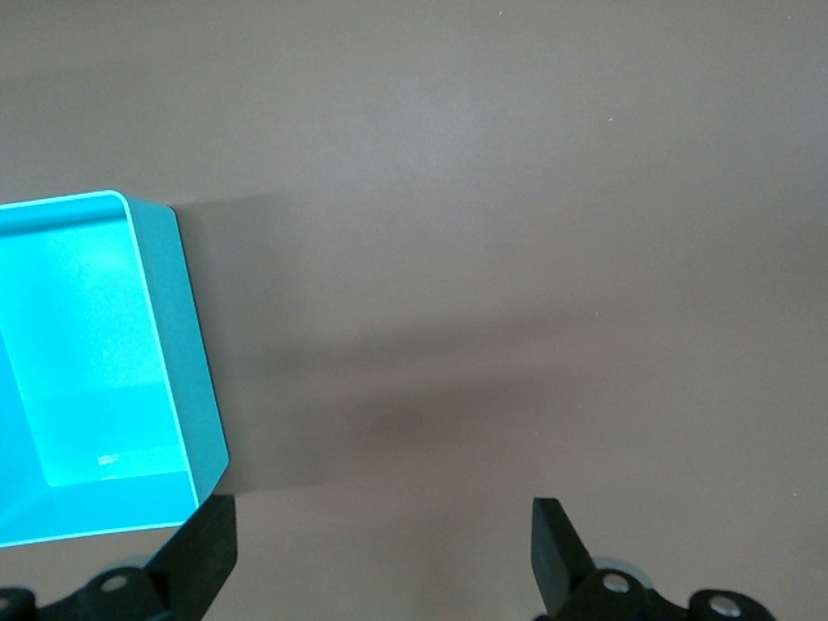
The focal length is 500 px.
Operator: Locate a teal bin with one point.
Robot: (188,351)
